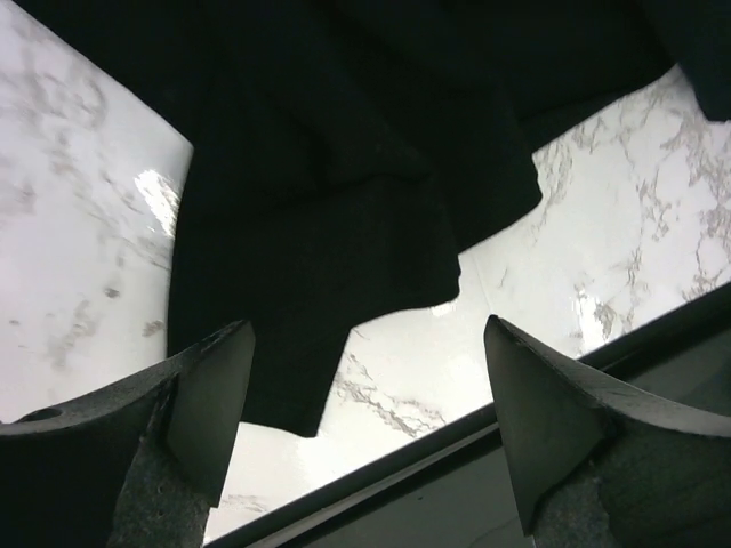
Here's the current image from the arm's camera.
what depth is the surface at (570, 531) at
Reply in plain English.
The surface at (570, 531) sits 8.8 centimeters from the camera.
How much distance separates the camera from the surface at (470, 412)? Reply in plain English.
From the viewpoint of this photo, the surface at (470, 412) is 28.6 centimeters away.
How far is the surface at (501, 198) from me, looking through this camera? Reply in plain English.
The z-distance from the camera to the surface at (501, 198) is 22.3 centimeters.
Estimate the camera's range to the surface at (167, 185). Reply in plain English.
In camera coordinates, the surface at (167, 185) has a depth of 20.2 centimeters.
